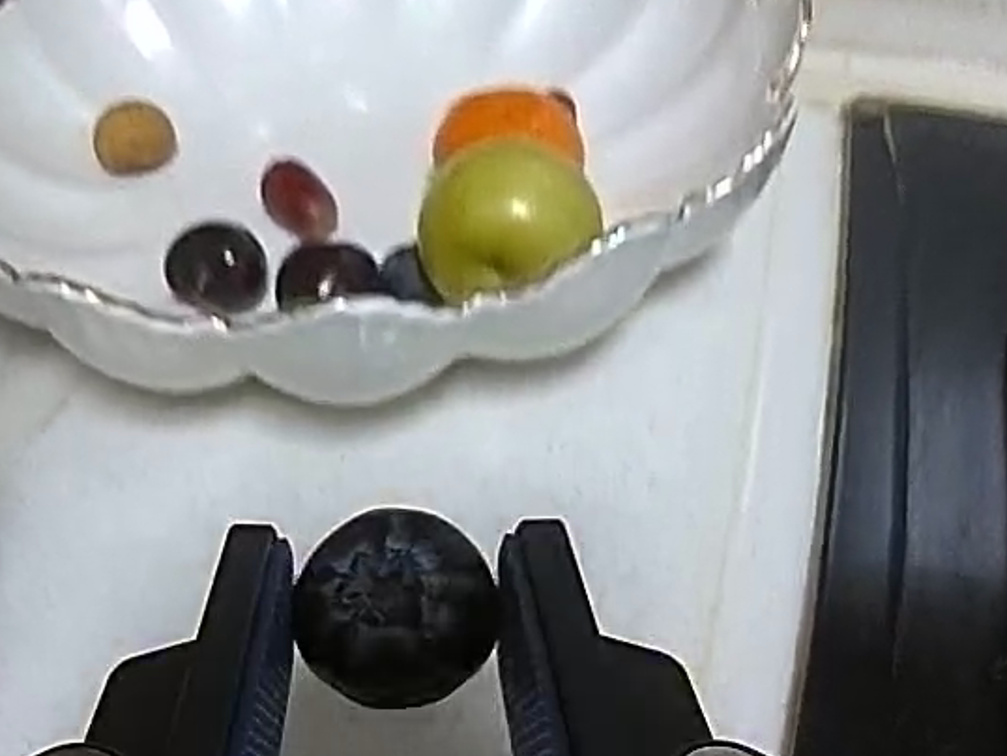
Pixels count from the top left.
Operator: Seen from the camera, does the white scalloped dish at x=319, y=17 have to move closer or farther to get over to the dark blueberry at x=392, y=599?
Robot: closer
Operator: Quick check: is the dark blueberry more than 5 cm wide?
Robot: no
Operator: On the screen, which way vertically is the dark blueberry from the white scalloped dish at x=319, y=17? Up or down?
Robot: down
